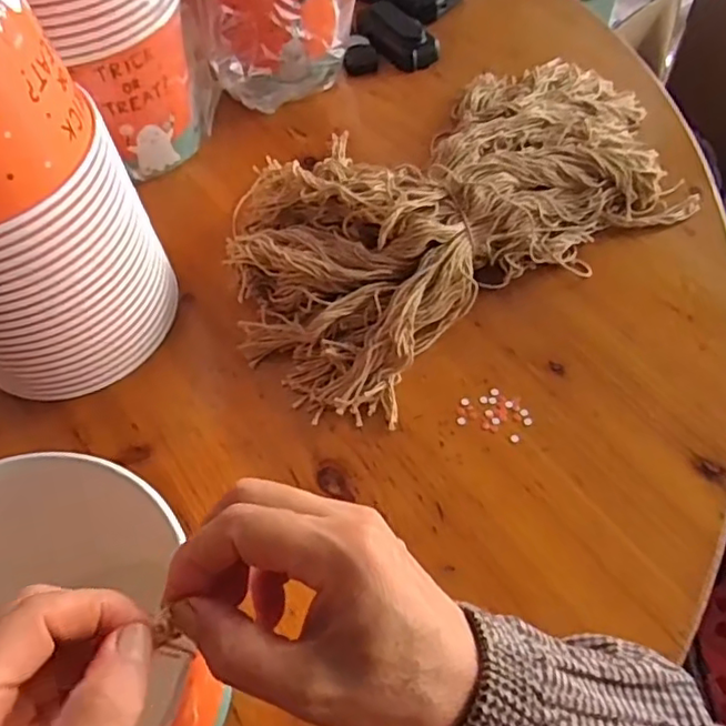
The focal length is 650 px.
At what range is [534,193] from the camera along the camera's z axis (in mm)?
510

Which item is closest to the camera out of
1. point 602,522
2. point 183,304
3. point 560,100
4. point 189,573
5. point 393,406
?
point 189,573

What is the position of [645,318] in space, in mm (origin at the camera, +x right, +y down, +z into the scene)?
(216, -34, 495)

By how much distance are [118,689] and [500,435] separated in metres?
0.306

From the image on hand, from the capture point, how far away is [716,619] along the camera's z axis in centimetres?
62.8

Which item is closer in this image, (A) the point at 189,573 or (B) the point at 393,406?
(A) the point at 189,573

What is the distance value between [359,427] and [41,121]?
26.7cm

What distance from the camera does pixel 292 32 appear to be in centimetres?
60.4

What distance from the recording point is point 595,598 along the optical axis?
1.245 feet

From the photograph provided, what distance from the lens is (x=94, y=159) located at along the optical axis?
439mm

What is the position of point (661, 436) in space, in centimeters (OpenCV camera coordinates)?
(20.2, 5.0, 43.8)

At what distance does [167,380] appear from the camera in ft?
1.601

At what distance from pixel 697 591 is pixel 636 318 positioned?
0.672 feet

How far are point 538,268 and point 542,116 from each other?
13.6 cm

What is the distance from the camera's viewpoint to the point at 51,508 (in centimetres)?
33.9

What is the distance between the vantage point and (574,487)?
0.422 m

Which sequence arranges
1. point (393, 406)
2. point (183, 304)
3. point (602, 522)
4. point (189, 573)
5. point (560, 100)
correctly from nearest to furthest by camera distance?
point (189, 573), point (602, 522), point (393, 406), point (183, 304), point (560, 100)

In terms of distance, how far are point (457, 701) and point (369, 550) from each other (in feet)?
0.199

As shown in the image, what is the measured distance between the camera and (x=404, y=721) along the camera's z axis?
21.2 cm

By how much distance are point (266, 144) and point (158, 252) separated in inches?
7.31

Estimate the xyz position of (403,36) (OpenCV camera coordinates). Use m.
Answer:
(0.042, -0.335, 0.664)

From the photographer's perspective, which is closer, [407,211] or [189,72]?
[407,211]

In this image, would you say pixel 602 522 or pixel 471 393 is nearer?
pixel 602 522
